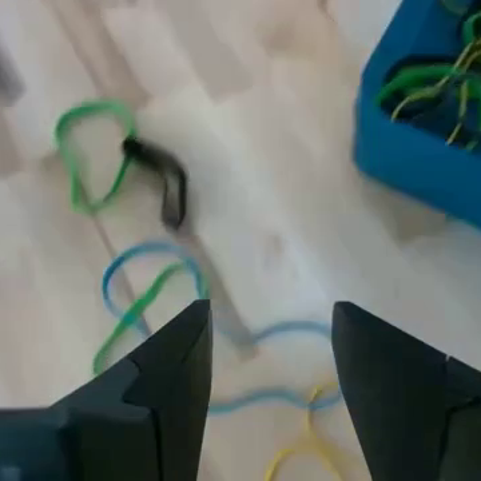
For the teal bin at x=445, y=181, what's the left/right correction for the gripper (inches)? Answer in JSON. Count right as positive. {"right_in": 3.3}
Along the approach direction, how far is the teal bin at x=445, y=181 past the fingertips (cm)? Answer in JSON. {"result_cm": 9.2}
